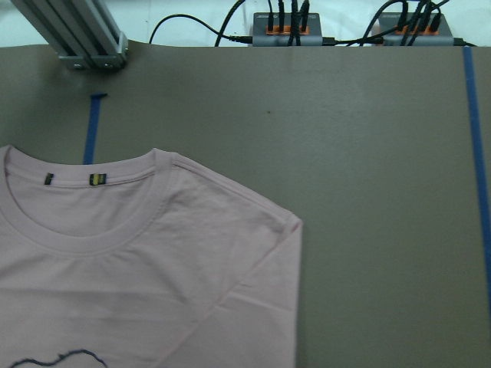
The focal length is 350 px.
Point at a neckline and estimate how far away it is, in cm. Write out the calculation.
Pixel: (154, 164)
Endpoints: (84, 255), (86, 165)
Apparent size = sqrt((86 - 84)^2 + (255 - 165)^2) = 90 px
True size: about 9.1 cm
Distance from the camera = focal length * true size / apparent size = 350 * 9.1 / 90 = 35.4 cm
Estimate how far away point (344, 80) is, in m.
0.38
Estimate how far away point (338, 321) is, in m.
0.33
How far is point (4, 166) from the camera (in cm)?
36.6
